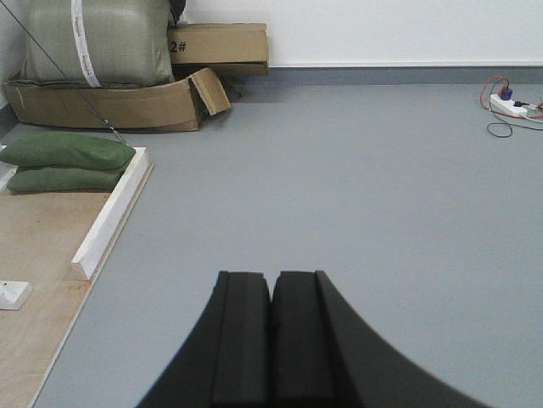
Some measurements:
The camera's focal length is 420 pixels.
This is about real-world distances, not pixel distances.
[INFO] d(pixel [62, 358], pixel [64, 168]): 78.2 cm
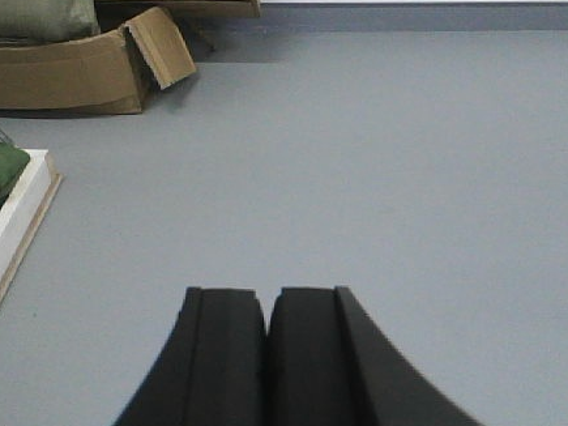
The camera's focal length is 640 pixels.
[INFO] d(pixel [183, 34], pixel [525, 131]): 116.0 cm
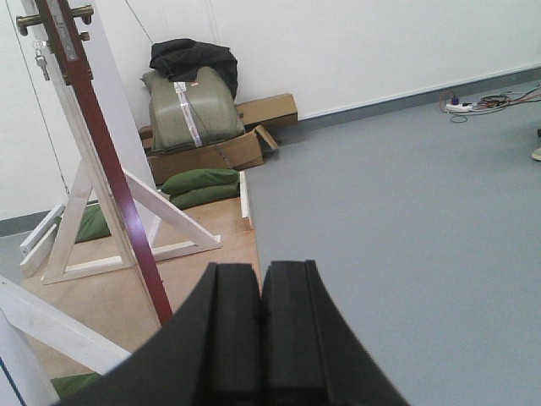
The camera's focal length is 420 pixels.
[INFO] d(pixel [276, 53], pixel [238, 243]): 178.5 cm
